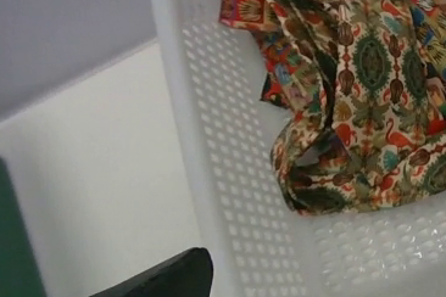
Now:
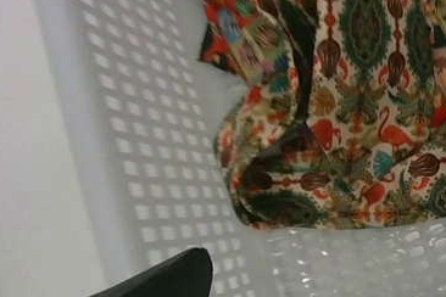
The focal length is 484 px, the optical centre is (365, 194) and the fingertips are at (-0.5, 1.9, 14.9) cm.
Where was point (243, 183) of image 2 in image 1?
[290, 177]
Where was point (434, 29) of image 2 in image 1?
[427, 65]
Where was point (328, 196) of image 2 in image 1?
[352, 188]
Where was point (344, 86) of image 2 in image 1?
[357, 101]
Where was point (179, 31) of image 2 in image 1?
[249, 81]
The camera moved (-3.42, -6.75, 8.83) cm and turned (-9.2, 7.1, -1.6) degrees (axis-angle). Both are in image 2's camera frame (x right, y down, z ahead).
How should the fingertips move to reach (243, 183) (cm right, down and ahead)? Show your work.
In image 1: (290, 177)
Lens distortion: small
Corrected for the turn = (290, 177) rotated by (9.2, -7.1, 1.6) degrees = (226, 93)
Parallax in y = 93 − 183 = -90 px
Pixels from centre = 93 − 194 = -101 px
Depth = (focal length × move down − pixels from centre × move ahead) ÷ parallax = (484 × (-6.75) − (-101) × 8.83) ÷ (-90) = (-3267 − (-891.83)) ÷ (-90) = -2375.17 ÷ (-90) = 26.4 cm
Right of the camera = (x − centre x) × depth ÷ focal length = (243 − 365) × 26.4 ÷ 484 = -6.7 cm
Down from the camera = (y − centre y) × depth ÷ focal length = (183 − 194) × 26.4 ÷ 484 = -0.6 cm
Offset = (right, down, depth) − fingertips = (-6.7, -0.6, 26.4) − (-0.5, 1.9, 14.9) = (-6.2, -2.5, 11.5) cm
Is that point where the fingertips would close? no
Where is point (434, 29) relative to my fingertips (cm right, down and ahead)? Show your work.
In image 1: (427, 65)
Lens distortion: small
Corrected for the turn = (427, 65) rotated by (9.2, -7.1, 1.6) degrees = (373, -20)
Parallax in x = 373 − 434 = -61 px
Pixels from centre = 373 − 365 = 8 px
Depth = (focal length × move right − pixels from centre × move ahead) ÷ parallax = (484 × (-3.42) − 8 × 8.83) ÷ (-61) = (-1655.28 − 70.64) ÷ (-61) = -1725.92 ÷ (-61) = 28.3 cm
Right of the camera = (x − centre x) × depth ÷ focal length = (434 − 365) × 28.3 ÷ 484 = 4.0 cm
Down from the camera = (y − centre y) × depth ÷ focal length = (29 − 194) × 28.3 ÷ 484 = -9.6 cm
Offset = (right, down, depth) − fingertips = (4.0, -9.6, 28.3) − (-0.5, 1.9, 14.9) = (4.5, -11.5, 13.4) cm
Is that point where the fingertips would close? no
